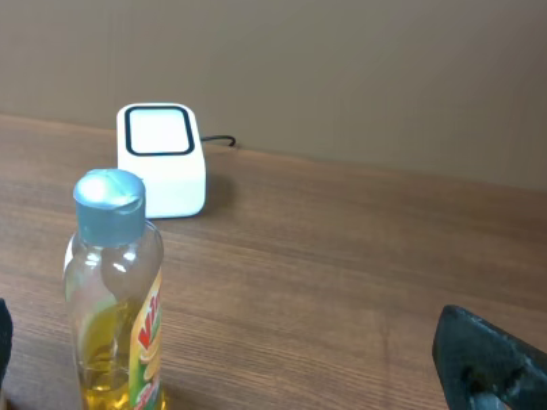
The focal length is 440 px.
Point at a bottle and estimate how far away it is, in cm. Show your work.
Pixel: (114, 267)
Endpoints: (65, 290), (159, 289)
Span in pixels = √((159 - 65)² + (290 - 289)²) = 94 px
True span ≈ 4.3 cm
Distance from the camera = focal length · true span / span in pixels = 440 · 4.3 / 94 = 20.1 cm
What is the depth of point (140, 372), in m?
0.220
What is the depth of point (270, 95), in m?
0.606
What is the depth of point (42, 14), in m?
0.627
